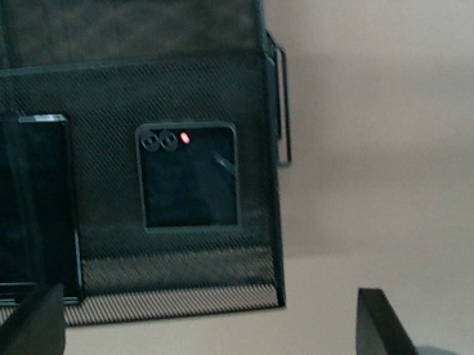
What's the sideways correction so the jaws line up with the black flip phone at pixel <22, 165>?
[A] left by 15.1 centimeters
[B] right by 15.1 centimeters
[A]

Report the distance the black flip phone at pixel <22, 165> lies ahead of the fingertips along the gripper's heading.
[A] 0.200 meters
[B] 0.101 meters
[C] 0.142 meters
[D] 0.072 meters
[A]

